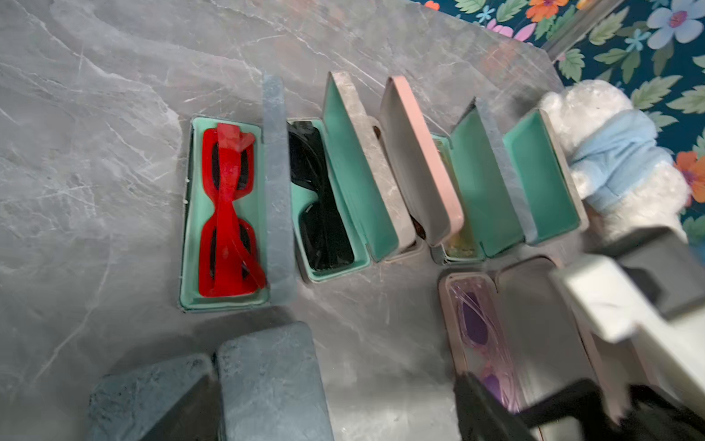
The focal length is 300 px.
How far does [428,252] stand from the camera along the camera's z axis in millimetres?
338

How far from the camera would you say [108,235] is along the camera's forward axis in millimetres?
224

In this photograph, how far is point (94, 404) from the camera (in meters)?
0.166

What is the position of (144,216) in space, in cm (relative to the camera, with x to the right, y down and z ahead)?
(-16.7, -0.3, 23.8)

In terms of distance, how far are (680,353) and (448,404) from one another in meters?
0.197

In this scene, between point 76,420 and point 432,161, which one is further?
point 432,161

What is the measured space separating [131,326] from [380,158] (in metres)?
0.215

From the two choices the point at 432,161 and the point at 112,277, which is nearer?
the point at 112,277

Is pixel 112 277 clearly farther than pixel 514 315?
No

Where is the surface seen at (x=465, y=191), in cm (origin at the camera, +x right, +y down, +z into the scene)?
(13.6, -3.3, 36.6)

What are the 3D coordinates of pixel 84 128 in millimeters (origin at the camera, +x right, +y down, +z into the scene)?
(-221, -71, 244)

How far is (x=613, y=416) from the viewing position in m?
0.169

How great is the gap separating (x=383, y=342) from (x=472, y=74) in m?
0.467

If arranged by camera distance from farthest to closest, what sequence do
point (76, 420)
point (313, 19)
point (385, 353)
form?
point (313, 19)
point (385, 353)
point (76, 420)

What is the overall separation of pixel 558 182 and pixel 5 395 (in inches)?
19.78

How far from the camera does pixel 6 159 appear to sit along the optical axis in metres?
0.216

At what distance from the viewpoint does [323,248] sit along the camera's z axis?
0.900ft

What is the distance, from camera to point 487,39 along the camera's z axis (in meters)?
0.615

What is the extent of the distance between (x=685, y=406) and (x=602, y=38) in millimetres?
811

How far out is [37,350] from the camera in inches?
7.35

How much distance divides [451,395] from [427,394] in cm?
2.6

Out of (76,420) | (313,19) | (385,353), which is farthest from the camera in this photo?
(313,19)

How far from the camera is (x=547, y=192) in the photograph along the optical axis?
1.207ft
